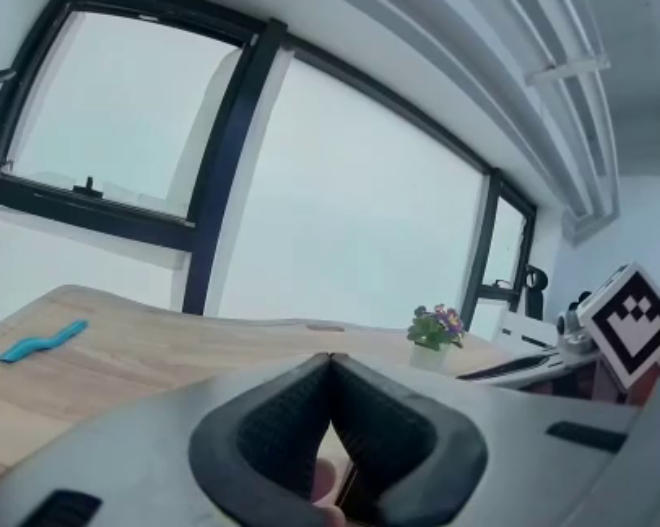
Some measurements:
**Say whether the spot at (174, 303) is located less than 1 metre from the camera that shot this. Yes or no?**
Yes

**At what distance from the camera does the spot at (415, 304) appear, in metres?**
1.401 metres

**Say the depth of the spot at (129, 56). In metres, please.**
0.534 metres

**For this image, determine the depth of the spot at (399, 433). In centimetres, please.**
6.7 centimetres

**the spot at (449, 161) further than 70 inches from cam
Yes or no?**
No

